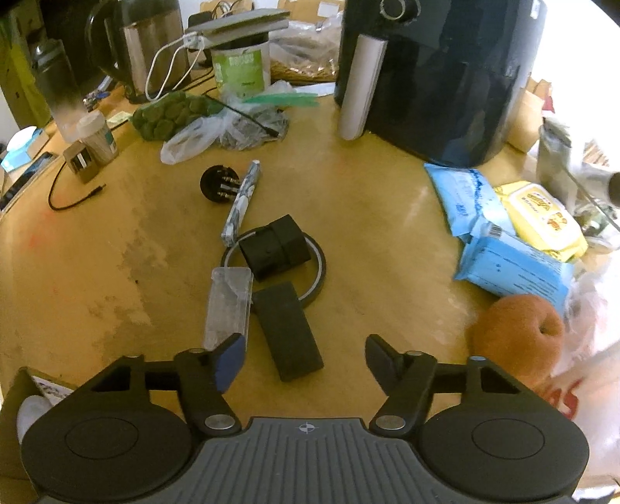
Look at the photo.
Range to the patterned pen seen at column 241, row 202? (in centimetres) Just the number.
26.4

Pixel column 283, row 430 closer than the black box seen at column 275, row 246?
yep

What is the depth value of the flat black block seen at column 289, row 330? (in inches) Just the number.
7.8

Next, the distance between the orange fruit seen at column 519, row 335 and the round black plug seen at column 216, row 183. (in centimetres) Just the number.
30.0

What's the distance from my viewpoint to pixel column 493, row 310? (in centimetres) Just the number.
19.2

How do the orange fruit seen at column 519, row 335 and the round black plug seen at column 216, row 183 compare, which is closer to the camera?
orange fruit

